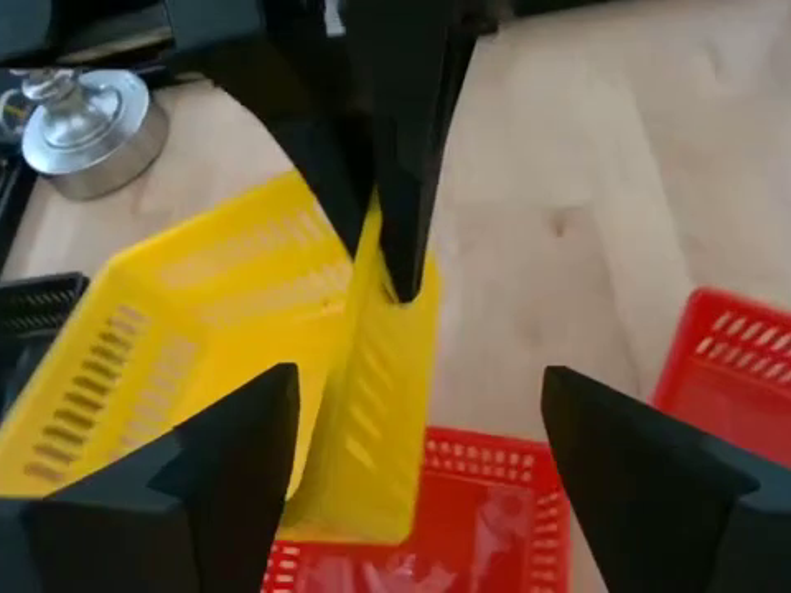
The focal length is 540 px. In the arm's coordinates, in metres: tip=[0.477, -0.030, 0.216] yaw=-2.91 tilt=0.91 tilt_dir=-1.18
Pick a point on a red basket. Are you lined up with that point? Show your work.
Red basket: at (488, 544)
Going straight down, the gripper lands at: (477, 537)
Gap right in the image ≈ 0.005 m
Gap up in the image ≈ -0.003 m
Image right, in the arm's axes = (cos(yaw), sin(yaw)) = (cos(-2.91), sin(-2.91)) = (-0.973, -0.230)
Image up, in the arm's axes = (-sin(yaw), cos(yaw)) = (0.230, -0.973)
Move = gap right × image right + gap up × image up = 0.005 × (-0.973, -0.230) + (-0.003) × (0.230, -0.973) = (-0.006, 0.002) m
Goal = tip + move = (0.477, -0.030) + (-0.006, 0.002) = (0.471, -0.028) m
Distance to move = √((-0.006)² + 0.002²) = 0.006 m
Lined up (within 0.02 m)? 0.006 < 0.02, so yes
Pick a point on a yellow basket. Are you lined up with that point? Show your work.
Yellow basket: at (243, 295)
Going straight down, the gripper lands at: (477, 537)
Gap right in the image ≈ -0.085 m
Gap up in the image ≈ 0.081 m
Image right, in the arm's axes = (cos(yaw), sin(yaw)) = (cos(-2.91), sin(-2.91)) = (-0.973, -0.230)
Image up, in the arm's axes = (-sin(yaw), cos(yaw)) = (0.230, -0.973)
Move = gap right × image right + gap up × image up = -0.085 × (-0.973, -0.230) + 0.081 × (0.230, -0.973) = (0.101, -0.059) m
Goal = tip + move = (0.477, -0.030) + (0.101, -0.059) = (0.578, -0.089) m
Distance to move = √(0.101² + (-0.059)²) = 0.117 m
Lined up (within 0.02 m)? 0.117 ≥ 0.02, so no
